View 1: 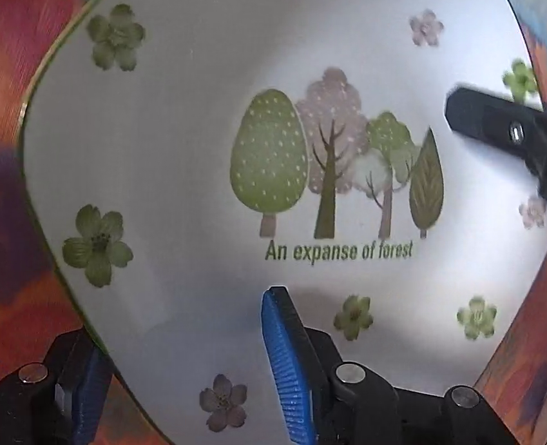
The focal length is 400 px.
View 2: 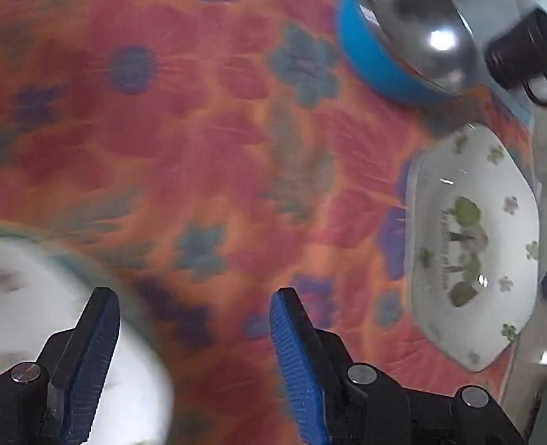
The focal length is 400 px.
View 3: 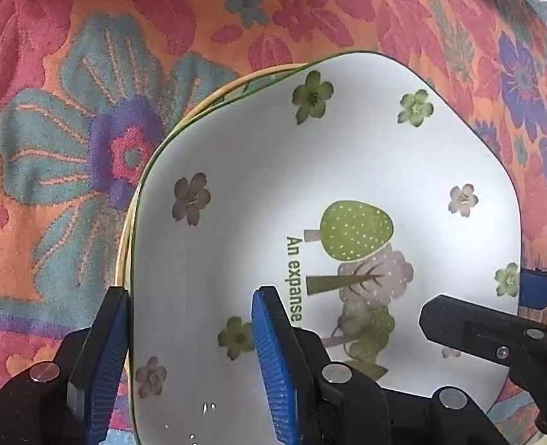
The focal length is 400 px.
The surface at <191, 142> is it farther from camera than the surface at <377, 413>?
yep
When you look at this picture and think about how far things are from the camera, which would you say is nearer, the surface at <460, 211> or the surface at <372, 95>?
The surface at <372, 95> is in front.
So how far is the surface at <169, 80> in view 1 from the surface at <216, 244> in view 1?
5.2 cm
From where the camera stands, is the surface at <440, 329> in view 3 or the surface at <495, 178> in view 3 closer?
The surface at <440, 329> in view 3 is closer to the camera.
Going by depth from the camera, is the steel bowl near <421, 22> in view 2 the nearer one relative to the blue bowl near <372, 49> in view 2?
nope
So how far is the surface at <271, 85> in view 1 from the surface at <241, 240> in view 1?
Just about 5.2 cm.
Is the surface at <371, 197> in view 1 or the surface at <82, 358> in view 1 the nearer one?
The surface at <82, 358> in view 1 is closer.
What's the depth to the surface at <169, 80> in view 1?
I'd estimate 11.2 cm.
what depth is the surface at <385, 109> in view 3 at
The camera is 15.5 cm from the surface at <385, 109> in view 3.
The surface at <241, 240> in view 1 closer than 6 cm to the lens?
nope
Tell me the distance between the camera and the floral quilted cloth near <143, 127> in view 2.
22.6 cm.
